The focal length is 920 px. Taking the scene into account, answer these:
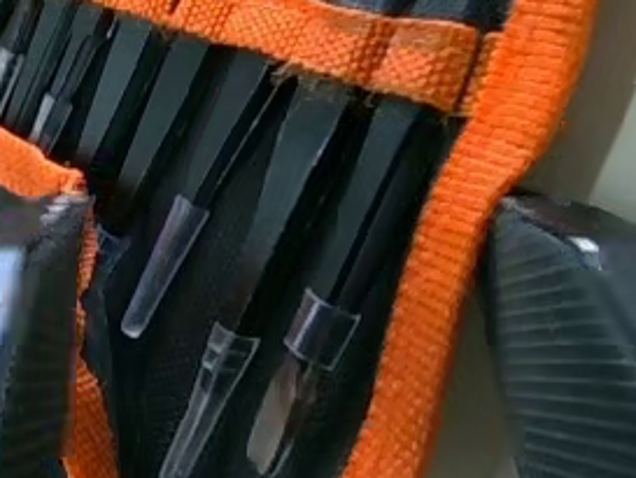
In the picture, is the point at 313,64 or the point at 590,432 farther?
the point at 313,64

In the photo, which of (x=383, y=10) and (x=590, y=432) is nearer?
(x=590, y=432)

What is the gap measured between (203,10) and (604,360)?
0.07 m

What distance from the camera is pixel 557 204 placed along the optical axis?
0.288 feet

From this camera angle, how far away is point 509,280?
86mm

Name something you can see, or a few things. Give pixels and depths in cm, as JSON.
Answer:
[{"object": "tweezers", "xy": [287, 194], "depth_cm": 10.5}]

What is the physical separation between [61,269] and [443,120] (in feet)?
0.14

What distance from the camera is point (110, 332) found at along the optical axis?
0.13 metres

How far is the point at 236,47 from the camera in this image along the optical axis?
0.12 metres

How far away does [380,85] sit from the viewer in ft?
0.32

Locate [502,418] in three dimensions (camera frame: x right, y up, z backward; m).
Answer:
(0.018, -0.018, -0.099)

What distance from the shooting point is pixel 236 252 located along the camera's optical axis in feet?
0.37

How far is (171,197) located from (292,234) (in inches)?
0.98

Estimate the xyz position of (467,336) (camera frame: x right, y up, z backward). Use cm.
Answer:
(1.5, -1.0, -9.9)

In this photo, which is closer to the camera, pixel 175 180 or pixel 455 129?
pixel 455 129

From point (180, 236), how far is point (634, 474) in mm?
67

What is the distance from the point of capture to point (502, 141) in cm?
9.1

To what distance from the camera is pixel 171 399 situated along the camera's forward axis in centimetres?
11.7
